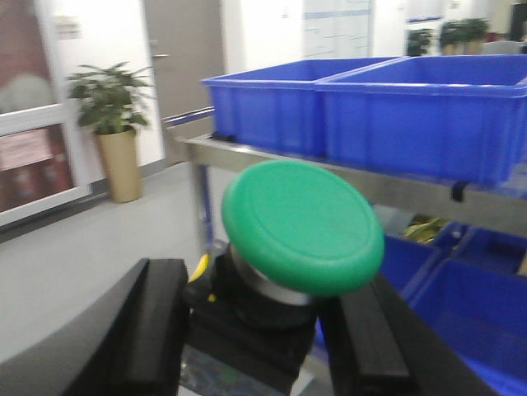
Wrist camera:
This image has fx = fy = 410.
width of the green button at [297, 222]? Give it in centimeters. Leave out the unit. 4.0
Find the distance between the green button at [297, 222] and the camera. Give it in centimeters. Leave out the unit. 9.5
